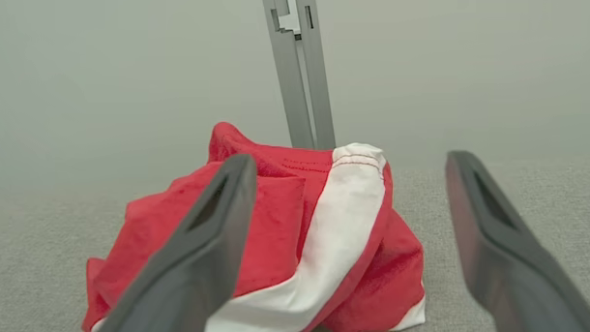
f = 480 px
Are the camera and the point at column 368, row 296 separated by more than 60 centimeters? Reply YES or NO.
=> NO
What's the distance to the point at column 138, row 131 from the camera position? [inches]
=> The depth is 34.6 inches.
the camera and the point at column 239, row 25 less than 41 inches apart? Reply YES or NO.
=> YES
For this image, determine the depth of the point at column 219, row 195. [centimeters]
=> It's about 10.0 centimeters away.
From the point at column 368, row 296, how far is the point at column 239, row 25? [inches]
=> About 22.7 inches apart.
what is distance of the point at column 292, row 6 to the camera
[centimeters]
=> Its depth is about 72.6 centimeters.
